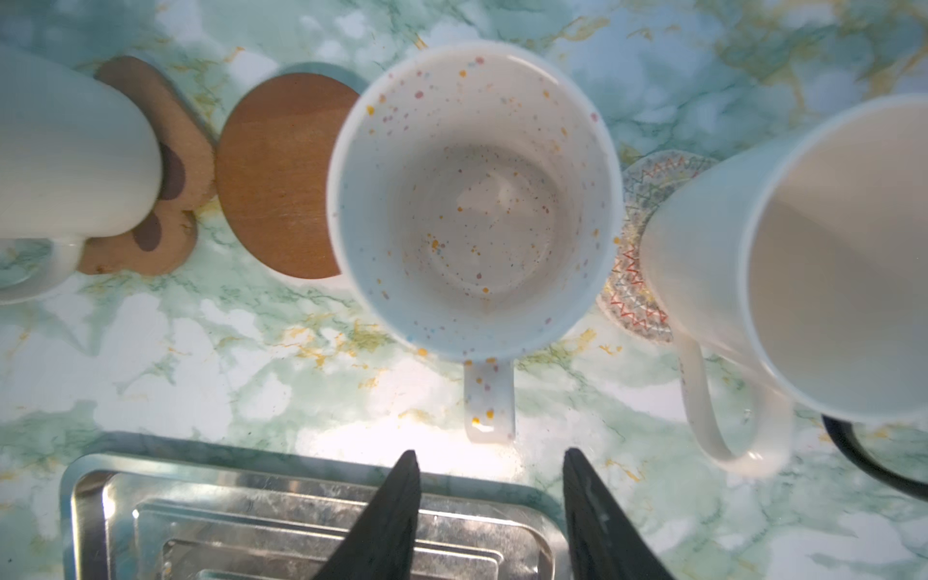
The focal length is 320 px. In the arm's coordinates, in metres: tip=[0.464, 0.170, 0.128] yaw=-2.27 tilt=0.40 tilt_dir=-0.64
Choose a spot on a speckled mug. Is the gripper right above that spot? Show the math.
Speckled mug: pixel (475, 206)
Where the gripper would land: (484, 434)
Offset right in the image ≈ -0.008 m
Offset up in the image ≈ 0.086 m
Image right, in the arm's axes = (cos(yaw), sin(yaw)) = (cos(-2.27), sin(-2.27)) = (-0.644, -0.765)
Image up, in the arm's axes = (-sin(yaw), cos(yaw)) = (0.765, -0.644)
Move = offset right × image right + offset up × image up = -0.008 × (-0.644, -0.765) + 0.086 × (0.765, -0.644) = (0.071, -0.049) m
New position = tip + move = (0.464, 0.170) + (0.071, -0.049) = (0.535, 0.121) m
Distance to move = √(0.071² + (-0.049)²) = 0.086 m
Lined up (within 0.02 m)? 0.086 ≥ 0.02, so no
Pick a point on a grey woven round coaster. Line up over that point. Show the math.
Grey woven round coaster: pixel (662, 172)
Where the gripper would land: (484, 434)
Offset right in the image ≈ 0.099 m
Offset up in the image ≈ 0.105 m
Image right, in the arm's axes = (cos(yaw), sin(yaw)) = (cos(-2.27), sin(-2.27)) = (-0.644, -0.765)
Image up, in the arm's axes = (-sin(yaw), cos(yaw)) = (0.765, -0.644)
Move = offset right × image right + offset up × image up = 0.099 × (-0.644, -0.765) + 0.105 × (0.765, -0.644) = (0.017, -0.143) m
New position = tip + move = (0.464, 0.170) + (0.017, -0.143) = (0.481, 0.027) m
Distance to move = √(0.017² + (-0.143)²) = 0.144 m
Lined up to begin with (within 0.02 m)? 0.144 ≥ 0.02, so no
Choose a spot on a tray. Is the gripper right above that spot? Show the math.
Tray: pixel (156, 518)
Where the gripper would land: (484, 434)
Offset right in the image ≈ -0.233 m
Offset up in the image ≈ -0.115 m
Image right, in the arm's axes = (cos(yaw), sin(yaw)) = (cos(-2.27), sin(-2.27)) = (-0.644, -0.765)
Image up, in the arm's axes = (-sin(yaw), cos(yaw)) = (0.765, -0.644)
Move = offset right × image right + offset up × image up = -0.233 × (-0.644, -0.765) + (-0.115) × (0.765, -0.644) = (0.062, 0.252) m
New position = tip + move = (0.464, 0.170) + (0.062, 0.252) = (0.526, 0.422) m
Distance to move = √(0.062² + 0.252²) = 0.260 m
Lined up (within 0.02 m)? 0.260 ≥ 0.02, so no
